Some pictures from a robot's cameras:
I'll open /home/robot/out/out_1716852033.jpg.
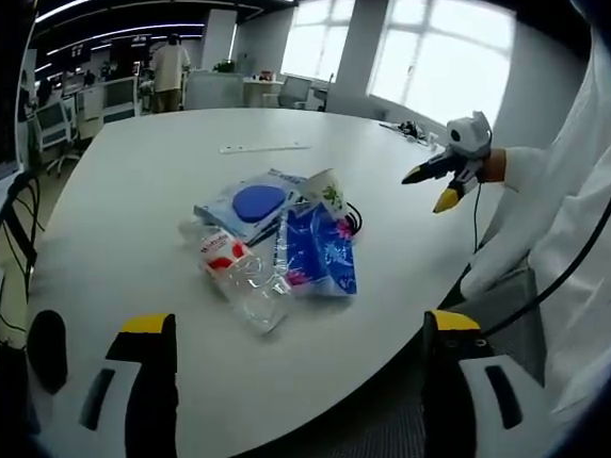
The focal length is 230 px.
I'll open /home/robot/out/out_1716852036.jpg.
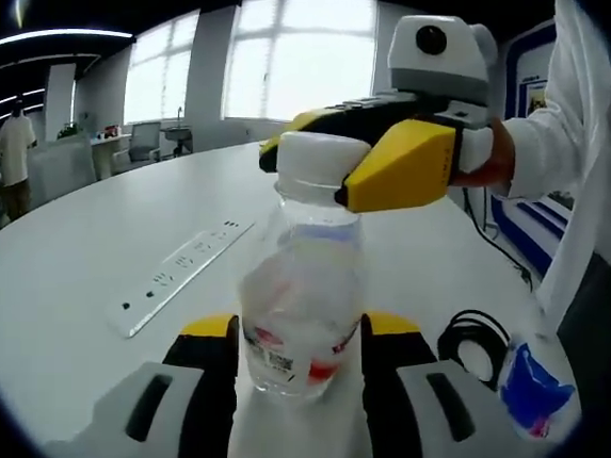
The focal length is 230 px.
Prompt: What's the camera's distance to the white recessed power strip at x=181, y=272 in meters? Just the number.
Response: 0.246

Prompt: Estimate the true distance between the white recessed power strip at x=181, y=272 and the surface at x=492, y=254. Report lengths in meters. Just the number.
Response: 0.605

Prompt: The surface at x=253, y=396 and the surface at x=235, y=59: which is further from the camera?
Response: surface at x=235, y=59

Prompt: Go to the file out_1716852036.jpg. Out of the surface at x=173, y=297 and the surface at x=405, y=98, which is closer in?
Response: surface at x=405, y=98

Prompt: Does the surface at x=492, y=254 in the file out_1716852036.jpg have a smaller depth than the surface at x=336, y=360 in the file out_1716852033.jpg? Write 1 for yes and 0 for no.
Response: 0

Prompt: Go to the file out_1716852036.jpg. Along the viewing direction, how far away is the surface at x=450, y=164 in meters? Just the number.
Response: 0.070

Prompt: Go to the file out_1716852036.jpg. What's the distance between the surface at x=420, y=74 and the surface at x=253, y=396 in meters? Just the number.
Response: 0.263

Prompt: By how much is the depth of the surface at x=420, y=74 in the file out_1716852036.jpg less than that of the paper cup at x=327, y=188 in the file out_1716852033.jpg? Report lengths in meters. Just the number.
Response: 0.231

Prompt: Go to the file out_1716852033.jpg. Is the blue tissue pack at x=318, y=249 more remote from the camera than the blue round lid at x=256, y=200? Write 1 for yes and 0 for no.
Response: 0

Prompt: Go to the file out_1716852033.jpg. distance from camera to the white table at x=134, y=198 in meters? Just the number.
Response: 0.331

